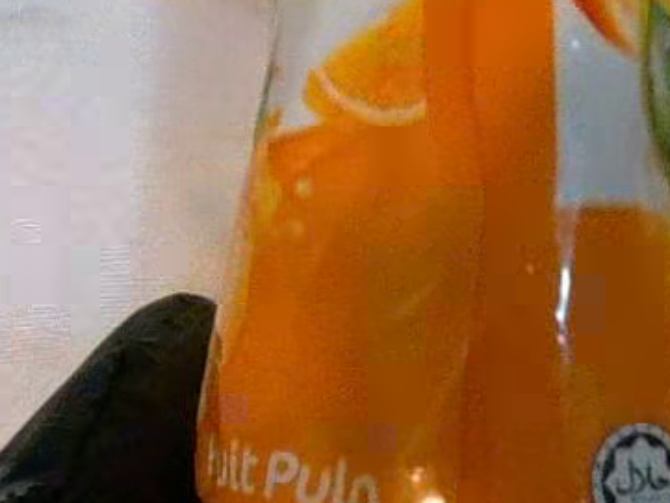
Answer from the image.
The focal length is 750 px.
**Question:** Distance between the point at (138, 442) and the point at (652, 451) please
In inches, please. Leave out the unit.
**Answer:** 1.8

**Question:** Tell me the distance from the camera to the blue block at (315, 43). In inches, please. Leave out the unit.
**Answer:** Not visible.

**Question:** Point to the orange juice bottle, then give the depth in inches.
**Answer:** (483, 292), 2.4 inches

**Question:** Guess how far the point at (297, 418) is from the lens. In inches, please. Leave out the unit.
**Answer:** 2.5

